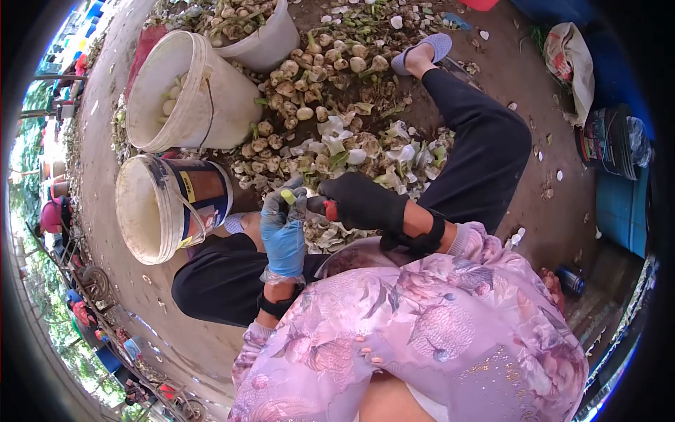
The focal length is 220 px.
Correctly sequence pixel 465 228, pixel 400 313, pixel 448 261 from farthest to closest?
pixel 465 228
pixel 448 261
pixel 400 313

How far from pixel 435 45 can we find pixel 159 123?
0.855 metres

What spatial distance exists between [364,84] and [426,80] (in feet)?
0.643

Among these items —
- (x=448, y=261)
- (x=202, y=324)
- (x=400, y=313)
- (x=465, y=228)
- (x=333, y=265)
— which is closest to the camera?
(x=400, y=313)

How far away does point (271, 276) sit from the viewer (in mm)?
277

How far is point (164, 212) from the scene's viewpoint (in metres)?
0.385

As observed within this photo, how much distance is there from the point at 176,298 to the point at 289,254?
26.3 centimetres

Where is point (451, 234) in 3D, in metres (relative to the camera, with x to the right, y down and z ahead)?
(0.150, 0.029, 0.249)

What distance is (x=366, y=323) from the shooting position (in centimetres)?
21.1

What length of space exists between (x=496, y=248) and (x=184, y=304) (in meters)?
0.513

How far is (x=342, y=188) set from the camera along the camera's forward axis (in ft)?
0.868

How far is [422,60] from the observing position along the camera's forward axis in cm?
45.0

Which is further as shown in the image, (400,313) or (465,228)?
(465,228)

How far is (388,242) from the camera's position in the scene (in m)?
0.311

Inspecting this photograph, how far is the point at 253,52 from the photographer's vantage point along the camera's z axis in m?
0.430

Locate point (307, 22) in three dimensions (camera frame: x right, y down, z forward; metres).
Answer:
(-0.101, -0.695, 0.559)

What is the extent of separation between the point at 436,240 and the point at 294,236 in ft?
0.590

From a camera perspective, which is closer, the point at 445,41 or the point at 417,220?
the point at 417,220

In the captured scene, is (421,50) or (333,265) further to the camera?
(421,50)

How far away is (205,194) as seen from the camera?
0.552 m

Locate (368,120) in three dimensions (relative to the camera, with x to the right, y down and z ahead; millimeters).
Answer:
(102, -277, 608)

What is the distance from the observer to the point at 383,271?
25.2cm

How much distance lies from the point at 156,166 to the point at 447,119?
0.700m
